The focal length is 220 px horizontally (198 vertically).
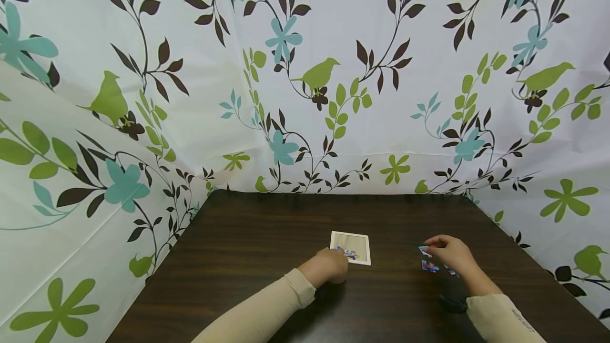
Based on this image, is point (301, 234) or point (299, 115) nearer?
point (299, 115)

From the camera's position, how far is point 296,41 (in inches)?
18.67

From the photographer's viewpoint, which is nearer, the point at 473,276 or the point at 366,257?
the point at 473,276

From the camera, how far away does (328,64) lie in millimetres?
508

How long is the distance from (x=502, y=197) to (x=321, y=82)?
2.345ft

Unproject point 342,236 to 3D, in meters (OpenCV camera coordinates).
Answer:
(0.104, 0.218, 0.655)

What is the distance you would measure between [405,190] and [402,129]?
293mm

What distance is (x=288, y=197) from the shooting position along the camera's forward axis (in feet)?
2.875

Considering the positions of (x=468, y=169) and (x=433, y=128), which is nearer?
(x=433, y=128)

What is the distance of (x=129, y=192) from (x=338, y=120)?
0.504 metres

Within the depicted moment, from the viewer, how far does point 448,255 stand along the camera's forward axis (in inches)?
18.72

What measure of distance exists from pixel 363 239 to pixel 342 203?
202 mm

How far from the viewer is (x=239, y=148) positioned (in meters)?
0.682

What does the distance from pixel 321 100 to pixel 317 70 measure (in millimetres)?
75

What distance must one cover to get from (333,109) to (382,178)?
0.334 metres

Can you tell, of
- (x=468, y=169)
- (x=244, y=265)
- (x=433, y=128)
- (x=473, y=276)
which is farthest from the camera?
(x=468, y=169)

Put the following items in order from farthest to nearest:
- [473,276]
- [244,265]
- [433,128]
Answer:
[433,128]
[244,265]
[473,276]

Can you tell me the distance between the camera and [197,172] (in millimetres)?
611

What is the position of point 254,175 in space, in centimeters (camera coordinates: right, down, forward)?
(-19.2, 1.6, 77.8)

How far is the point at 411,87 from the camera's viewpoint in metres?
0.553

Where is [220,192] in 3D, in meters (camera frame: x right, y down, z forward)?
(-0.344, 0.091, 0.864)

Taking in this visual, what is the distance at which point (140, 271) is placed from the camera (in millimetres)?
484

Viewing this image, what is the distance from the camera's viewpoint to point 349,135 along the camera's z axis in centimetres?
62.0
